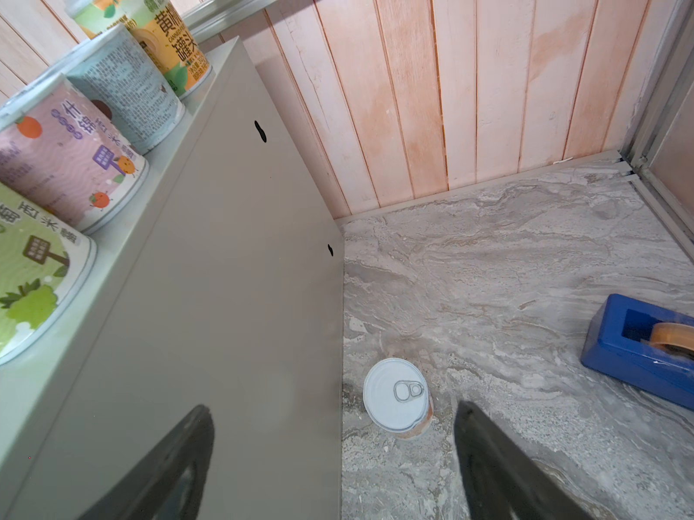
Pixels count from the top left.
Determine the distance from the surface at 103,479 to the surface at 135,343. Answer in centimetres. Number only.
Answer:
5.5
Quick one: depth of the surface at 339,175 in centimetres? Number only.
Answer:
57.3
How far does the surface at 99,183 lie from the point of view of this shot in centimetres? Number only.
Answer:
16.5
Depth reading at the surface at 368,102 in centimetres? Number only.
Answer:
47.0
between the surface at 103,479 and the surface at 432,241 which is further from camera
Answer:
surface at 432,241
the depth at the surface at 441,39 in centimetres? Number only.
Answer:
40.5
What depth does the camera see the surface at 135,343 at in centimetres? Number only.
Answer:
14.6
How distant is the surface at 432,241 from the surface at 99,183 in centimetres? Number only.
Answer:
45.6
